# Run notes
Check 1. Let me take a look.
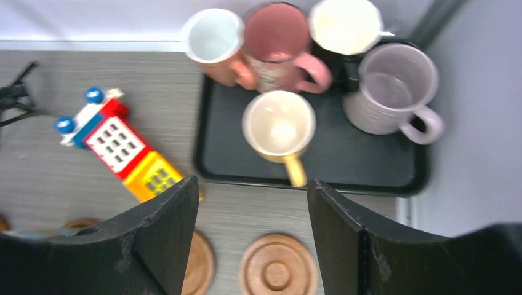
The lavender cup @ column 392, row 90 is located 13.5 inches from the end effector's fingertips.
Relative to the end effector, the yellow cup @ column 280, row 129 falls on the right.
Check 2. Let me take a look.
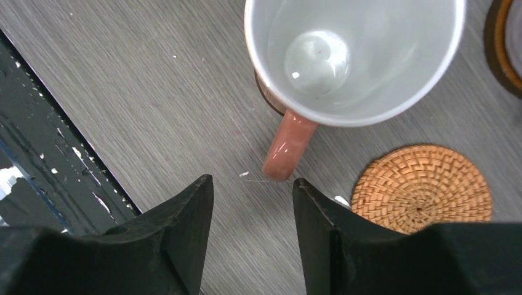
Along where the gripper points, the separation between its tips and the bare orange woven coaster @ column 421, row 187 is 1.1 inches.
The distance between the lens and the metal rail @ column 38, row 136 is 9.1 inches.
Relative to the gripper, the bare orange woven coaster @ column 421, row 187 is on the right.
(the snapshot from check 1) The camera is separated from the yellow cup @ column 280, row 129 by 13.4 inches.
